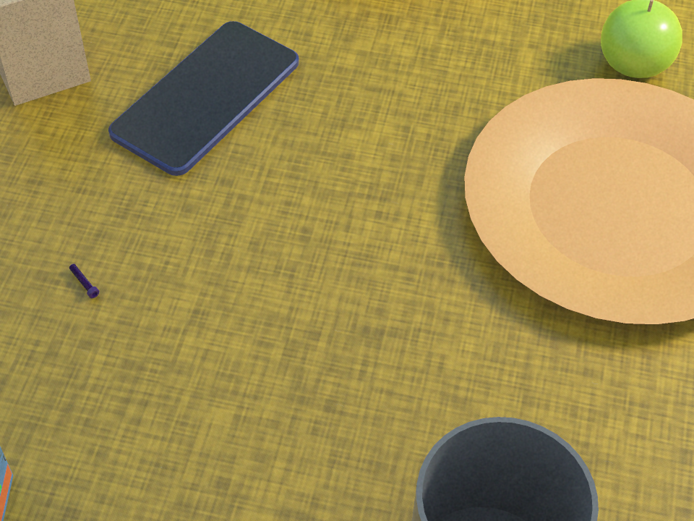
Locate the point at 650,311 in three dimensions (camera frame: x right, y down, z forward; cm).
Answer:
(19.6, 3.3, 79.8)

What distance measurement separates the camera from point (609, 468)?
29.40 inches

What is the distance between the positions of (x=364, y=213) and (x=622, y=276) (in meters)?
0.181

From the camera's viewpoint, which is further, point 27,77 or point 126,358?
point 27,77

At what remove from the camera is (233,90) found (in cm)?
91.9

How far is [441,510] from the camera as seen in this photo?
71.1cm

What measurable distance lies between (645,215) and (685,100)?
107 mm

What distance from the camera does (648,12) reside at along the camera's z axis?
35.72 inches

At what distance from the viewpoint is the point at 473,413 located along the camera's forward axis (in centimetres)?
76.8

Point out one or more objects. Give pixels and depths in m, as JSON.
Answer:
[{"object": "plate", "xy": [592, 197], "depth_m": 0.868}, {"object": "bolt", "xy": [84, 281], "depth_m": 0.816}]

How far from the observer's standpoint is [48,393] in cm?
77.2

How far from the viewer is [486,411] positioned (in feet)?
2.523

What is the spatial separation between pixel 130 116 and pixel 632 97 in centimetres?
37.0

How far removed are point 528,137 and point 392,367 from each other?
21.5 cm

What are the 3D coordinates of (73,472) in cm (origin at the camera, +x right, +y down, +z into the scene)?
(-16.4, 12.7, 74.0)

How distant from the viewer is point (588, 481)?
0.624 m

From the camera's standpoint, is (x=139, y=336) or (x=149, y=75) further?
(x=149, y=75)

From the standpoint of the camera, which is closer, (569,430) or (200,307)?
(569,430)
